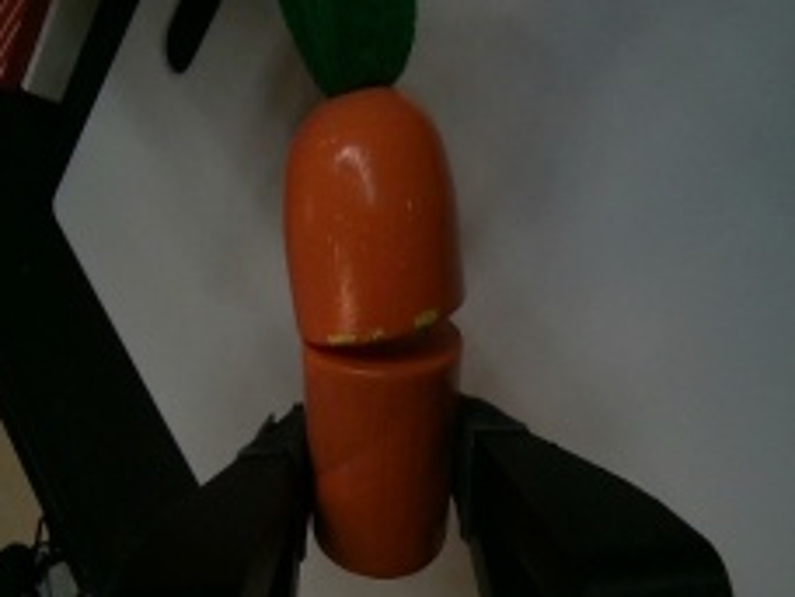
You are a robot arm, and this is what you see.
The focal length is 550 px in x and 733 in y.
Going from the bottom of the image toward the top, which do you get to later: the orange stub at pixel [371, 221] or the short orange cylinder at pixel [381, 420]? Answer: the orange stub
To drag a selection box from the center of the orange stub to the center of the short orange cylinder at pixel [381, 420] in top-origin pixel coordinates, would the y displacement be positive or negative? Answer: positive
